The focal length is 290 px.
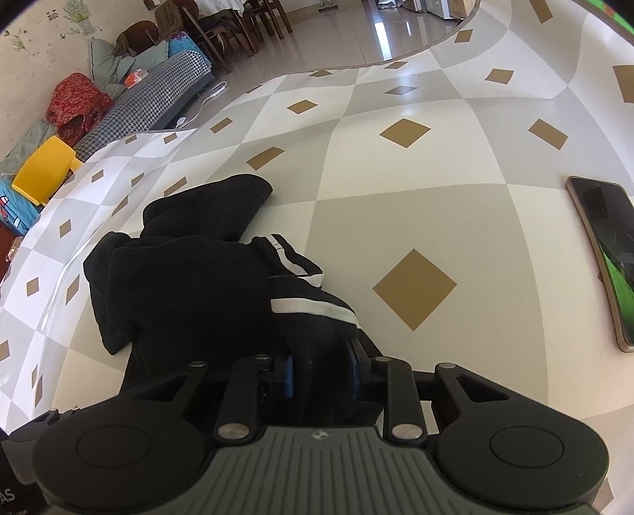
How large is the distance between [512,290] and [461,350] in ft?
0.182

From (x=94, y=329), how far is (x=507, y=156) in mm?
509

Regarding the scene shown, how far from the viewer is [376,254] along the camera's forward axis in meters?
0.218

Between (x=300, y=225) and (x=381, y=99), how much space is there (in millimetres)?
292

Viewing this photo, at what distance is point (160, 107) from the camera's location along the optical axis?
50.35 inches

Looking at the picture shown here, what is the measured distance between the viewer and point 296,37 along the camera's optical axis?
2086mm

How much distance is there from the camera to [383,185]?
0.830ft

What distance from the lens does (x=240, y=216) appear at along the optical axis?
25.6 cm

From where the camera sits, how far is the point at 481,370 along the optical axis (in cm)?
14.9

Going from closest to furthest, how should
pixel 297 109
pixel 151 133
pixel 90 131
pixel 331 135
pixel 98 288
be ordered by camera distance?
pixel 98 288, pixel 331 135, pixel 297 109, pixel 151 133, pixel 90 131

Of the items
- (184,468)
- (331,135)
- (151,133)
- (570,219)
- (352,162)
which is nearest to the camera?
(184,468)

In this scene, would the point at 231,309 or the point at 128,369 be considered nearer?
the point at 231,309

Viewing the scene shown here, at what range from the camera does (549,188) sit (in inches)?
7.61

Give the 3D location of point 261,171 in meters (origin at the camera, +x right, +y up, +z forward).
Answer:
(-0.067, 0.122, 0.328)

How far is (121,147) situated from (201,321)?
0.937 meters

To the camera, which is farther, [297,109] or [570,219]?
[297,109]

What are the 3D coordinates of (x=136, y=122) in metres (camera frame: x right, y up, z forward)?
(-0.905, 0.758, 1.113)

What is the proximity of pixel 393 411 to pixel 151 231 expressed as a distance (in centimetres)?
26.4

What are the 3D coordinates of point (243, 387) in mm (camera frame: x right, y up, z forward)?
(-20, -30, 74)

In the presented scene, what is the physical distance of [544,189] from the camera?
194mm

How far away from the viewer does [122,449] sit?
1.67 inches

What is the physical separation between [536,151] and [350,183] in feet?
0.660

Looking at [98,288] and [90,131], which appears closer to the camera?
[98,288]
